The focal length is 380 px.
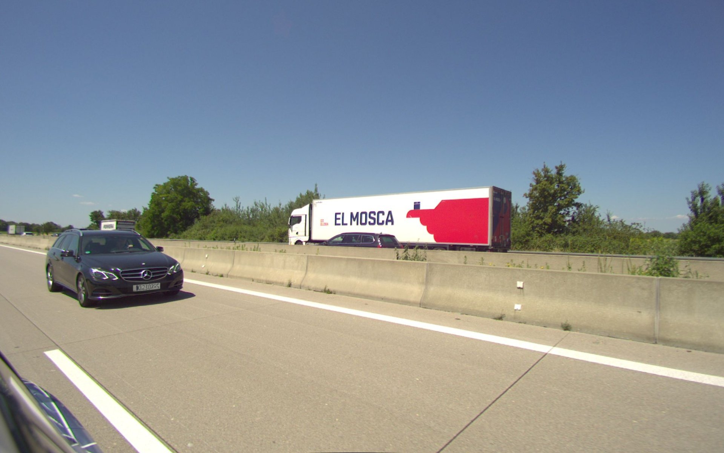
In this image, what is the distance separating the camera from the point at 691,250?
2210 centimetres

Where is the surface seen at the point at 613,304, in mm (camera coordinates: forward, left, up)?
(5255, -3591, -1076)

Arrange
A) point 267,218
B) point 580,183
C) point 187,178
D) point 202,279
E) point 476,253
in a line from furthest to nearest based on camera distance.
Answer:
point 187,178 → point 267,218 → point 580,183 → point 202,279 → point 476,253

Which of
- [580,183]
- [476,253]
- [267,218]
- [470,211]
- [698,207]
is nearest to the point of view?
[476,253]

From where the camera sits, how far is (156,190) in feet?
247

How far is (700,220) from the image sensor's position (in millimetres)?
23223

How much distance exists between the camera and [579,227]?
29210mm

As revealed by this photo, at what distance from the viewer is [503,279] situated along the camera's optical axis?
246 inches

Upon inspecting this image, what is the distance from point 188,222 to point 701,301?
80218 mm

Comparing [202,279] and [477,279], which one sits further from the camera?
[202,279]

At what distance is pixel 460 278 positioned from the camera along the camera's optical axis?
6730mm

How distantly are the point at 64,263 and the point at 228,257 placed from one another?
163 inches

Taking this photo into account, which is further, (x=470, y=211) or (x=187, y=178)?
(x=187, y=178)

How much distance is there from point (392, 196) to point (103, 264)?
15920 mm

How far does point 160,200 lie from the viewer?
74456 mm

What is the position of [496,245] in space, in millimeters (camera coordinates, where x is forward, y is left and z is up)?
(18526, -6870, -970)

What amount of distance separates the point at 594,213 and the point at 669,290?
29.5 m

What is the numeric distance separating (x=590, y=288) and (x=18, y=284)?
1418 centimetres

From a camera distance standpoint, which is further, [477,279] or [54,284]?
[54,284]

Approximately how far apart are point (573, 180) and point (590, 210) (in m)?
2.74

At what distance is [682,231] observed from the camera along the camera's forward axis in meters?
25.2

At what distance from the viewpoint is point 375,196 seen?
23.9 metres

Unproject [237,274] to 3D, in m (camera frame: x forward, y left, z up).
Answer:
(11.39, 3.61, -1.44)
